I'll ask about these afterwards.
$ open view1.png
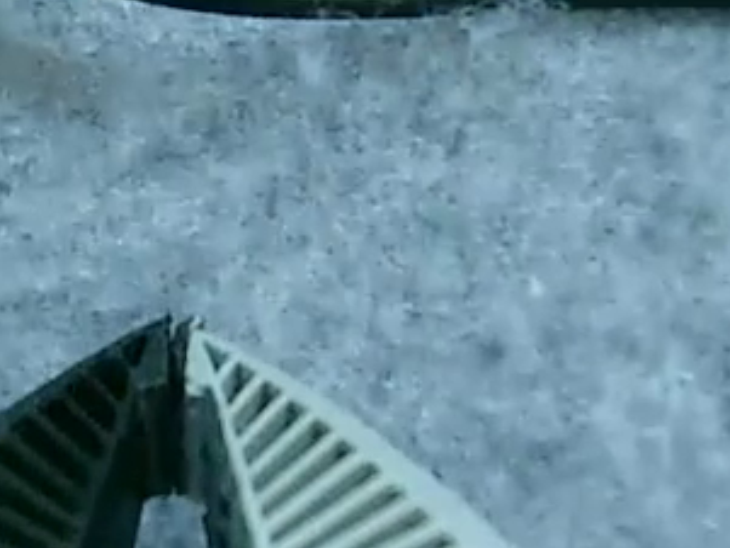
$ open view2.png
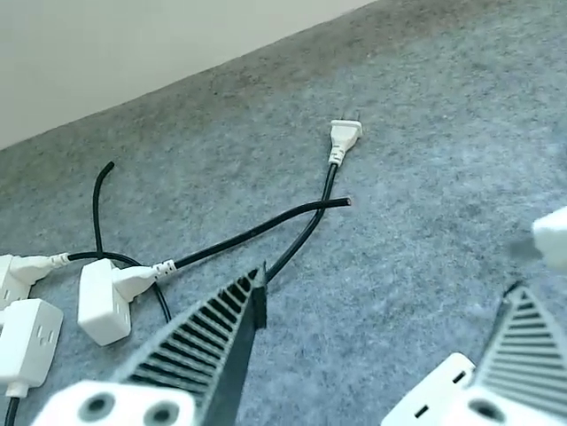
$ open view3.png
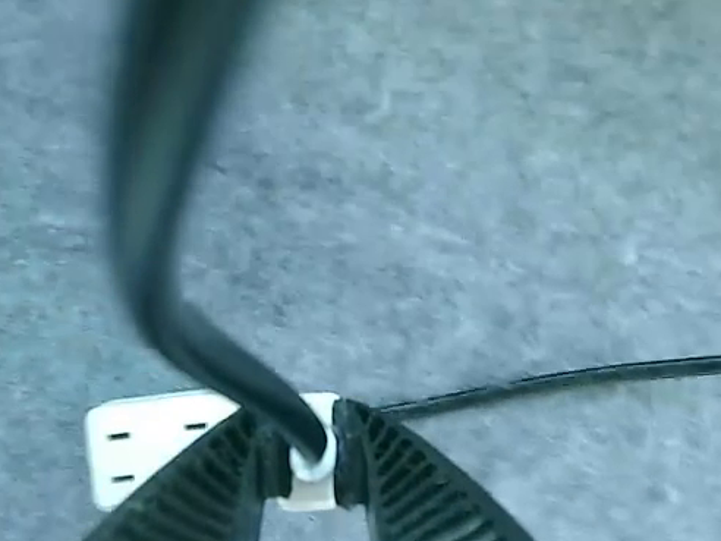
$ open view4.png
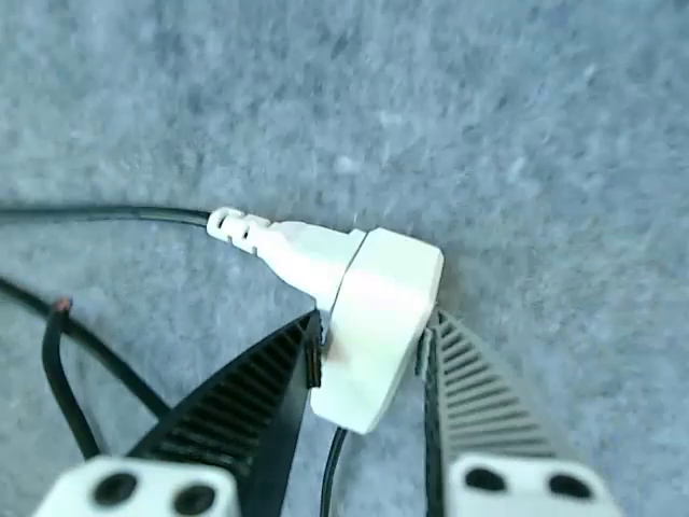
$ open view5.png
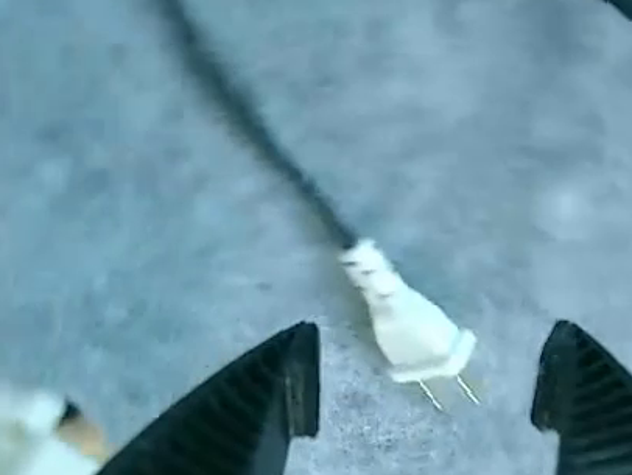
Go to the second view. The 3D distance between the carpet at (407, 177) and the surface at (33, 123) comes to 412 millimeters.
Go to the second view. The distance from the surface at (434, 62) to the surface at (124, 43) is 301 millimeters.
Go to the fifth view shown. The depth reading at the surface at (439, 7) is 153 millimeters.
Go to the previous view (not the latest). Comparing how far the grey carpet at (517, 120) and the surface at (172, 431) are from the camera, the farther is the grey carpet at (517, 120).
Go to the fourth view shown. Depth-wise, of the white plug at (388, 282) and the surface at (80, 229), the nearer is the white plug at (388, 282).
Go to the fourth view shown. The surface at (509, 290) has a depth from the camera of 139 millimeters.
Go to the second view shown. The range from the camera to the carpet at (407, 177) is 268 millimeters.
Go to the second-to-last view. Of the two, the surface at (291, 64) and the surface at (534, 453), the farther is the surface at (291, 64).
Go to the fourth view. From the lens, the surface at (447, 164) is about 125 millimeters away.
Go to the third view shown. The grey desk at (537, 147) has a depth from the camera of 201 millimeters.
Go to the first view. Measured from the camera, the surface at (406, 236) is 128 millimeters away.
